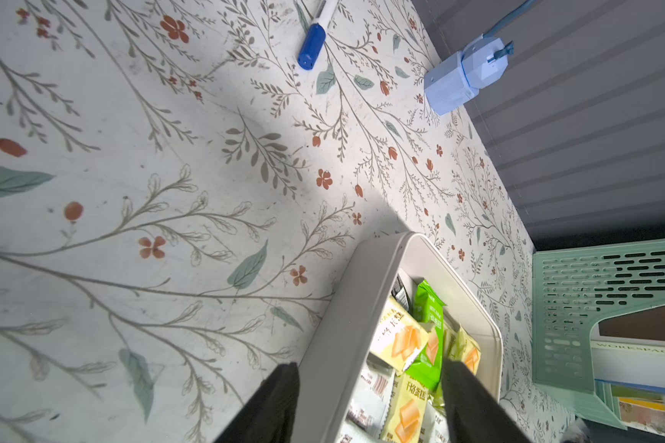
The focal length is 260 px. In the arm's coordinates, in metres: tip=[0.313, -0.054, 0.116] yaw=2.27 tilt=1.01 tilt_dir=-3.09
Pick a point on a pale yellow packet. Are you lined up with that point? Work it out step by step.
Pale yellow packet: pixel (399, 338)
Going straight down, the gripper lands at: (258, 346)
Error right in the picture ≈ 0.101 m
Error up in the picture ≈ -0.001 m
Picture right, in the arm's axes = (cos(yaw), sin(yaw)) = (cos(2.27), sin(2.27)) = (-0.644, 0.765)
Picture up, in the arm's axes = (-sin(yaw), cos(yaw)) = (-0.765, -0.644)
Move = error right × picture right + error up × picture up = 0.101 × (-0.644, 0.765) + (-0.001) × (-0.765, -0.644) = (-0.064, 0.078) m
Goal = tip + move = (0.313, -0.054) + (-0.064, 0.078) = (0.249, 0.024) m
Distance to move = √((-0.064)² + 0.078²) = 0.101 m
Lined up (within 0.02 m)? 0.101 ≥ 0.02, so no
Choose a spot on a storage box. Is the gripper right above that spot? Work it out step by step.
Storage box: pixel (335, 354)
Going straight down, the gripper lands at: (258, 346)
Error right in the picture ≈ 0.037 m
Error up in the picture ≈ -0.005 m
Picture right, in the arm's axes = (cos(yaw), sin(yaw)) = (cos(2.27), sin(2.27)) = (-0.644, 0.765)
Picture up, in the arm's axes = (-sin(yaw), cos(yaw)) = (-0.765, -0.644)
Move = error right × picture right + error up × picture up = 0.037 × (-0.644, 0.765) + (-0.005) × (-0.765, -0.644) = (-0.020, 0.032) m
Goal = tip + move = (0.313, -0.054) + (-0.020, 0.032) = (0.293, -0.022) m
Distance to move = √((-0.020)² + 0.032²) = 0.038 m
Lined up (within 0.02 m)? 0.038 ≥ 0.02, so no
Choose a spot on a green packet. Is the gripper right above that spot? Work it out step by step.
Green packet: pixel (425, 370)
Going straight down, the gripper lands at: (258, 346)
Error right in the picture ≈ 0.145 m
Error up in the picture ≈ -0.030 m
Picture right, in the arm's axes = (cos(yaw), sin(yaw)) = (cos(2.27), sin(2.27)) = (-0.644, 0.765)
Picture up, in the arm's axes = (-sin(yaw), cos(yaw)) = (-0.765, -0.644)
Move = error right × picture right + error up × picture up = 0.145 × (-0.644, 0.765) + (-0.030) × (-0.765, -0.644) = (-0.070, 0.130) m
Goal = tip + move = (0.313, -0.054) + (-0.070, 0.130) = (0.243, 0.076) m
Distance to move = √((-0.070)² + 0.130²) = 0.148 m
Lined up (within 0.02 m)? 0.148 ≥ 0.02, so no
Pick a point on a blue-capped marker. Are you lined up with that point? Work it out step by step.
Blue-capped marker: pixel (315, 39)
Going straight down, the gripper lands at: (258, 346)
Error right in the picture ≈ 0.014 m
Error up in the picture ≈ 0.228 m
Picture right, in the arm's axes = (cos(yaw), sin(yaw)) = (cos(2.27), sin(2.27)) = (-0.644, 0.765)
Picture up, in the arm's axes = (-sin(yaw), cos(yaw)) = (-0.765, -0.644)
Move = error right × picture right + error up × picture up = 0.014 × (-0.644, 0.765) + 0.228 × (-0.765, -0.644) = (-0.183, -0.136) m
Goal = tip + move = (0.313, -0.054) + (-0.183, -0.136) = (0.130, -0.190) m
Distance to move = √((-0.183)² + (-0.136)²) = 0.228 m
Lined up (within 0.02 m)? 0.228 ≥ 0.02, so no
